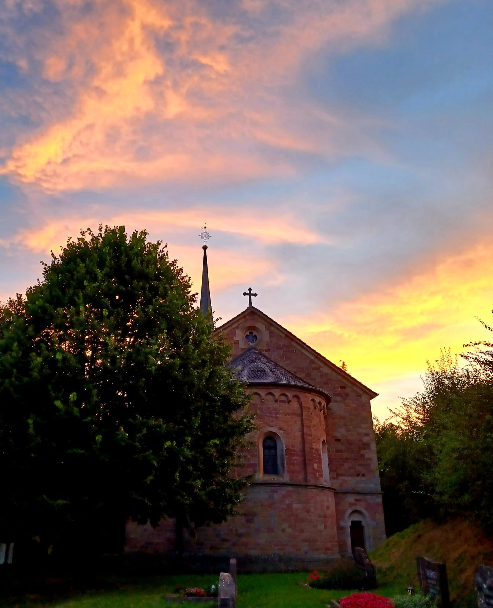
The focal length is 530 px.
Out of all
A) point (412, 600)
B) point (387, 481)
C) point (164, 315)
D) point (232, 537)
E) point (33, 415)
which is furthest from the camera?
point (387, 481)

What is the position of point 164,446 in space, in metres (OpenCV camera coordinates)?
(-2.48, 4.31, 16.00)

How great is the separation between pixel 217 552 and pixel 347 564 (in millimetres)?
6356

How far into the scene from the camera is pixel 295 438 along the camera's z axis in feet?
81.5

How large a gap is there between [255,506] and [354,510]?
23.9 ft

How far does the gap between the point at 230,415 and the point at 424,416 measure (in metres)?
16.1

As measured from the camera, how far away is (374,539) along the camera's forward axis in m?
27.2

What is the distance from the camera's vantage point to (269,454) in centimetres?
2456

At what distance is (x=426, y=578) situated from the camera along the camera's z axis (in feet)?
44.8

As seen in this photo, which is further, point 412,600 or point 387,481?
point 387,481

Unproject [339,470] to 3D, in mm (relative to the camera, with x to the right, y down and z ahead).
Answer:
(4918, 8832, 28156)

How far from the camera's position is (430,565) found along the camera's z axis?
13391 mm

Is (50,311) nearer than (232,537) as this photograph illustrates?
Yes

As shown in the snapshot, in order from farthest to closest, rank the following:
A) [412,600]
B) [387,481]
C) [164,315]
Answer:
1. [387,481]
2. [164,315]
3. [412,600]

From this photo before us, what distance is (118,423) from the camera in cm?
1733

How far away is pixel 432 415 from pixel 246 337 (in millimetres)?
10940

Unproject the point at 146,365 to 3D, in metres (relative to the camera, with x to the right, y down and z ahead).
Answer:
(-3.28, 2.01, 17.36)

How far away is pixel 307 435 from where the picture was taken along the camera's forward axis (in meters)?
25.1

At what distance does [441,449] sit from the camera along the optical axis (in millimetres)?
19406

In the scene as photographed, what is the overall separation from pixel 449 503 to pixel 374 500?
37.1 ft

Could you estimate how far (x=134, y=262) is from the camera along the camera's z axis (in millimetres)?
19125

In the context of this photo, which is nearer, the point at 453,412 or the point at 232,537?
the point at 453,412

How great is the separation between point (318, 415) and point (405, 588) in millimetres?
11397
